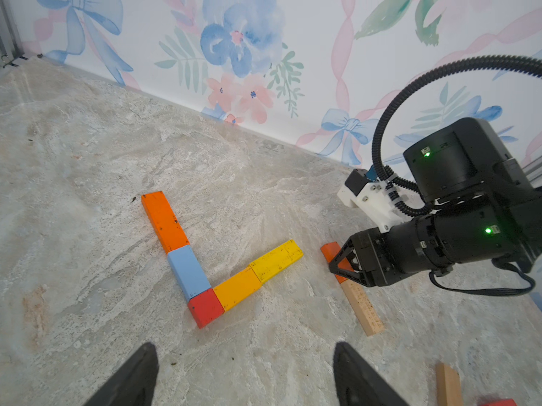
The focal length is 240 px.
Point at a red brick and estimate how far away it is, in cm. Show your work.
Pixel: (206, 307)
Edges: (192, 315), (218, 300)
Size in the image = √((218 − 192)² + (315 − 300)²) = 30 px
Real size ≈ 3.2 cm
Distance = focal length × real size ÷ size in the image = 240 × 3.2 ÷ 30 = 25.6 cm
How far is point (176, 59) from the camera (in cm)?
46.1
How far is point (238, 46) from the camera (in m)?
0.447
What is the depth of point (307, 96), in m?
0.513
